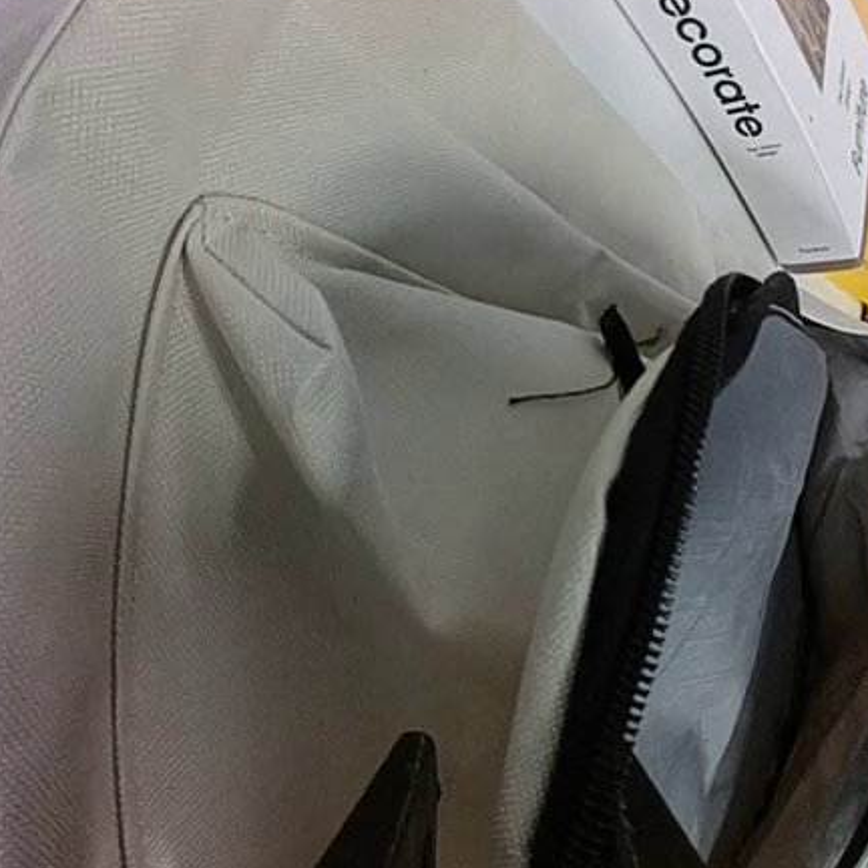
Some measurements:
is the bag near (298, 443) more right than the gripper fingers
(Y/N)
N.

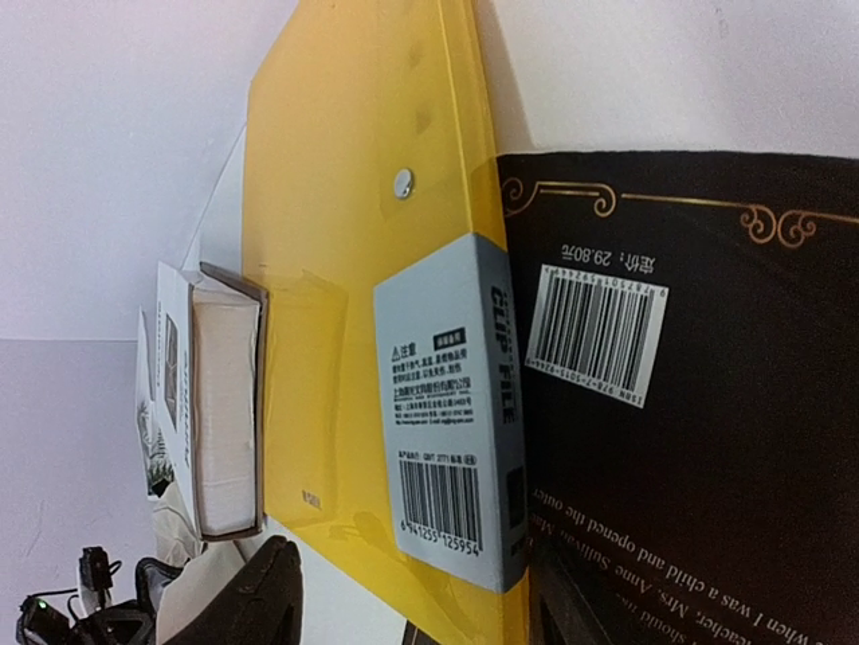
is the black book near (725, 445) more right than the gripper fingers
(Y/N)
Y.

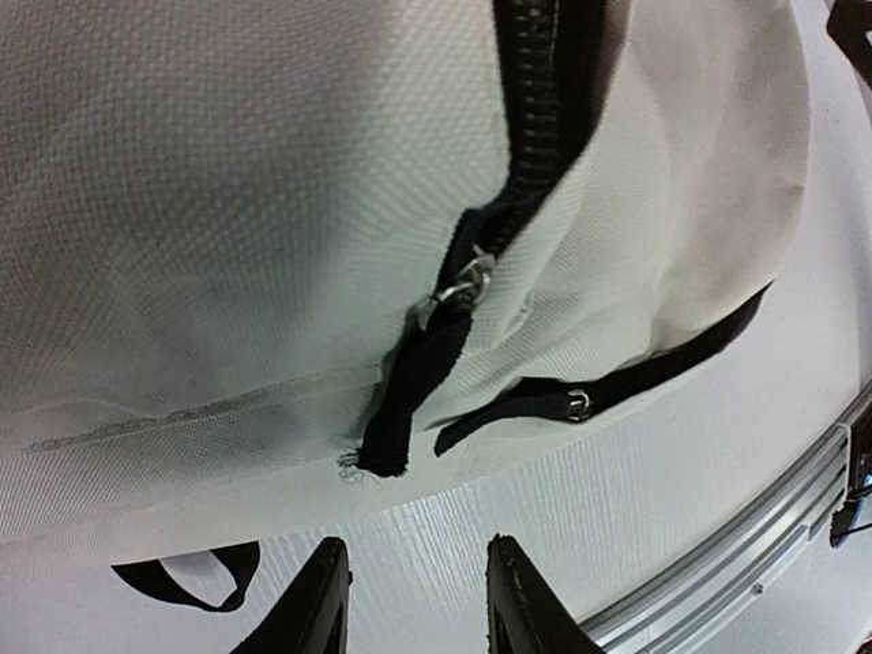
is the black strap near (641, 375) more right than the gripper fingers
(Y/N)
Y.

